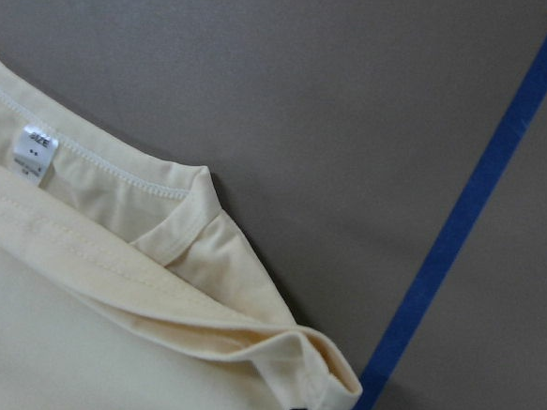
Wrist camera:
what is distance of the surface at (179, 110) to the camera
Around 19.7 centimeters.

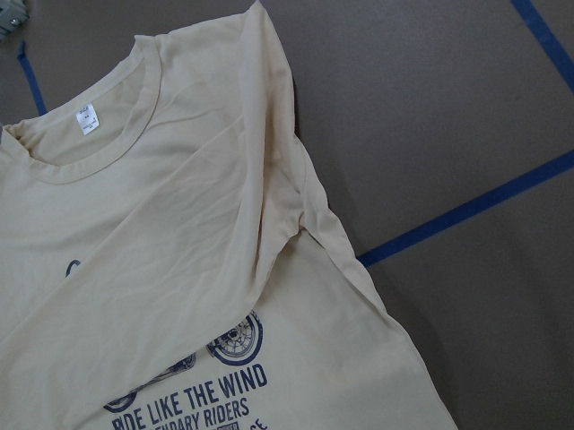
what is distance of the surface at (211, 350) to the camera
Around 33.1 centimeters.

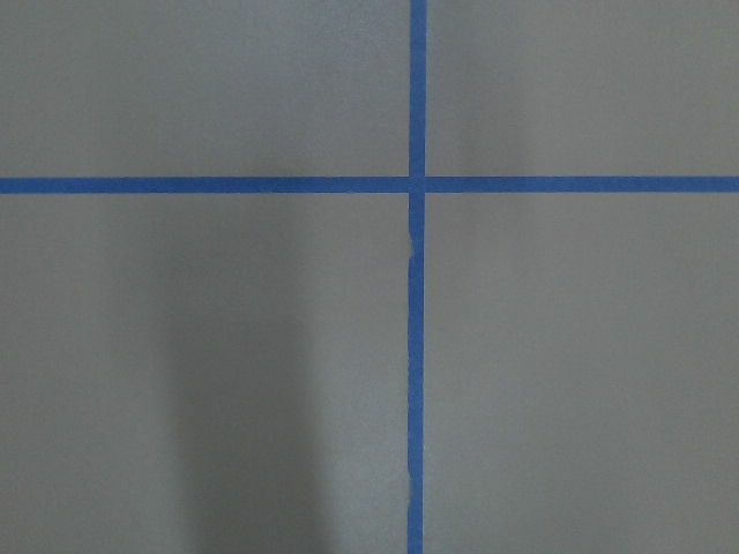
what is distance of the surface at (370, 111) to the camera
Around 33.0 centimeters.

